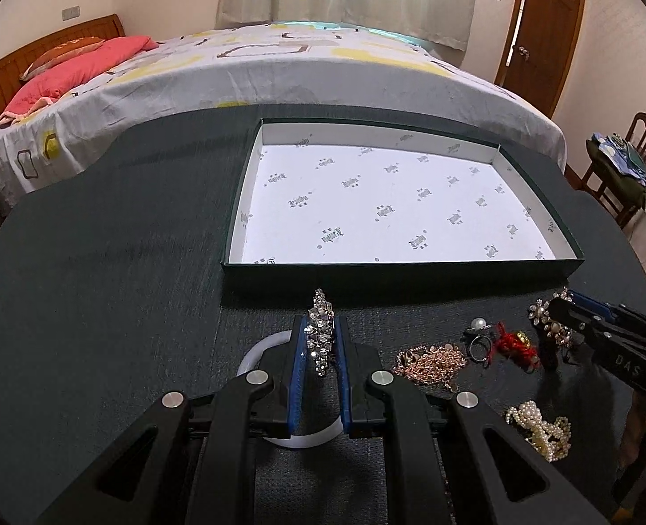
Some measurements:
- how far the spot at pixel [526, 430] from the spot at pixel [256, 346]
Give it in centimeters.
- 19.2 cm
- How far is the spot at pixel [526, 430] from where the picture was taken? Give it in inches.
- 4.7 in
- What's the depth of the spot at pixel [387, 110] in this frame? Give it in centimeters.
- 43.5 cm
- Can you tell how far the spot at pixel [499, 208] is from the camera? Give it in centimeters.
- 26.3 cm
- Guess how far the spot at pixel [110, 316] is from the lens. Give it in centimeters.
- 15.3 cm
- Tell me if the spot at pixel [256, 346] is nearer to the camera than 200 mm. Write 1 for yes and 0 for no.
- 1
